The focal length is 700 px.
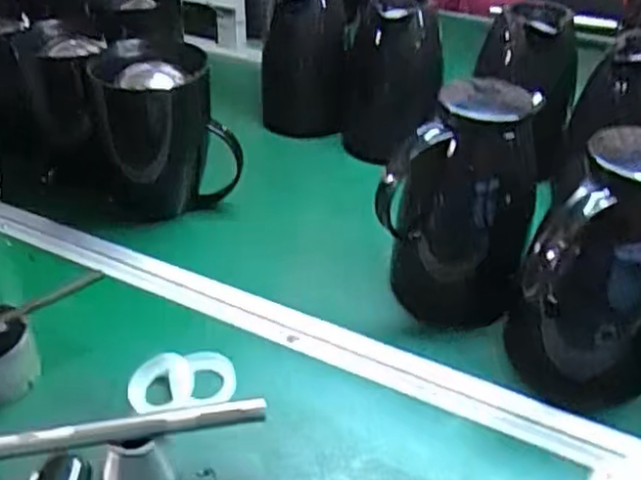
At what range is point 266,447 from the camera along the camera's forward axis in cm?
58.2

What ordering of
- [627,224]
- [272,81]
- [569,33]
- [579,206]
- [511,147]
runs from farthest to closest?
1. [272,81]
2. [569,33]
3. [511,147]
4. [627,224]
5. [579,206]

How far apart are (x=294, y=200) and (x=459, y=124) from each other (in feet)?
0.890

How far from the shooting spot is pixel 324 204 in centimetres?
82.2

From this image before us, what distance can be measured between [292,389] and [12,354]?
0.244 metres

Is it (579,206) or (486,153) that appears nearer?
(579,206)

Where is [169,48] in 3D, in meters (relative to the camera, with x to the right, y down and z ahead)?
(-0.169, -0.215, 0.768)

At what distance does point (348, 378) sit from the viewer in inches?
25.48

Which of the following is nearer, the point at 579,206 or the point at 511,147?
the point at 579,206

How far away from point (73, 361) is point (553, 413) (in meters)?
0.425

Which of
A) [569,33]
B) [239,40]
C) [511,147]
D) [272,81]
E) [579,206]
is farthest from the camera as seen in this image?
[239,40]

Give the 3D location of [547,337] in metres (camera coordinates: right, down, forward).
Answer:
(0.199, 0.086, 0.640)

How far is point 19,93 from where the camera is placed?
0.807 metres

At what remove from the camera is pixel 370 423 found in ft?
1.983

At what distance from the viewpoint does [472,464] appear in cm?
58.4

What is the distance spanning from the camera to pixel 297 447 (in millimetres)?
580

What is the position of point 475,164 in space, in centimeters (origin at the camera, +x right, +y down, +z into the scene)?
(14.0, -6.9, 65.4)

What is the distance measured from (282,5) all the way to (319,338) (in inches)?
18.98

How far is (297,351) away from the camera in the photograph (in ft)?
2.196

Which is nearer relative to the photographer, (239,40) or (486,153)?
(486,153)

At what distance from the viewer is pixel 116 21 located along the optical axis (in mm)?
875

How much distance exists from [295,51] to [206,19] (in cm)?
27.7

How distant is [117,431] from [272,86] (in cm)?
71.0
